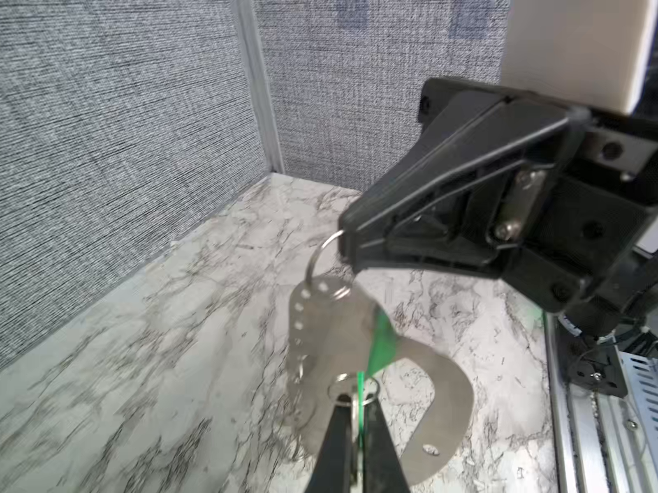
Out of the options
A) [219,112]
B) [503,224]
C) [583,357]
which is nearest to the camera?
[503,224]

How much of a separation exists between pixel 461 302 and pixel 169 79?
68.6 cm

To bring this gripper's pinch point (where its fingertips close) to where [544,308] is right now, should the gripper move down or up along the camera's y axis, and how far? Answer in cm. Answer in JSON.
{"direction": "up", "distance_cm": 2.9}

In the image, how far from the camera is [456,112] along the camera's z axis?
0.10 meters

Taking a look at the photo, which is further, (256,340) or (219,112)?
(219,112)

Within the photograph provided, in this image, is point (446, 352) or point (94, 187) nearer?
point (446, 352)

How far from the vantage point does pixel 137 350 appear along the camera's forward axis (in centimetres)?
43.5

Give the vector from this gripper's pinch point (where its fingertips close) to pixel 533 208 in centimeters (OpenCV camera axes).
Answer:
(7.0, -6.7, 0.6)

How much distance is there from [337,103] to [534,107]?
2.222ft

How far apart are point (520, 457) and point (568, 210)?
12.51 inches

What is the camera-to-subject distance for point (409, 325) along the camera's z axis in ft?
1.37

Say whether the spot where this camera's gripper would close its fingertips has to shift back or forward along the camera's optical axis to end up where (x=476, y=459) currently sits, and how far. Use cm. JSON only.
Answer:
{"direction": "forward", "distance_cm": 19.2}

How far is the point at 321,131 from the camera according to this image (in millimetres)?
765

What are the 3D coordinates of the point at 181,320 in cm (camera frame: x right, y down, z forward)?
(-23.4, 11.3, 46.8)

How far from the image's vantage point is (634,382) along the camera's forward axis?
0.32 metres

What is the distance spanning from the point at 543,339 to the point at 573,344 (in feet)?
0.11

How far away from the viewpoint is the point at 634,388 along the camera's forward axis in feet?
1.03

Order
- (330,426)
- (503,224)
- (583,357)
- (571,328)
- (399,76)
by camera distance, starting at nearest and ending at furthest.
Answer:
(330,426)
(503,224)
(583,357)
(571,328)
(399,76)

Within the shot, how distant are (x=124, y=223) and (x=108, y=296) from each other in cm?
13.4

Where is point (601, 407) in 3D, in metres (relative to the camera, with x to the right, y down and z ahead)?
(0.336, 0.186, 0.303)

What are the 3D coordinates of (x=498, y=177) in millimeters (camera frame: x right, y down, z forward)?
(63, -24, 97)

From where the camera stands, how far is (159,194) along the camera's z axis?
622 mm

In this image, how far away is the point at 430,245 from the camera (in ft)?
0.33

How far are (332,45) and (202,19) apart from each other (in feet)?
0.90

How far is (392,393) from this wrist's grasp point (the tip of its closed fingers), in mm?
293

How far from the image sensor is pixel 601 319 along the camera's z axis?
0.33 meters

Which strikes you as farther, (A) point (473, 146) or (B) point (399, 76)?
(B) point (399, 76)
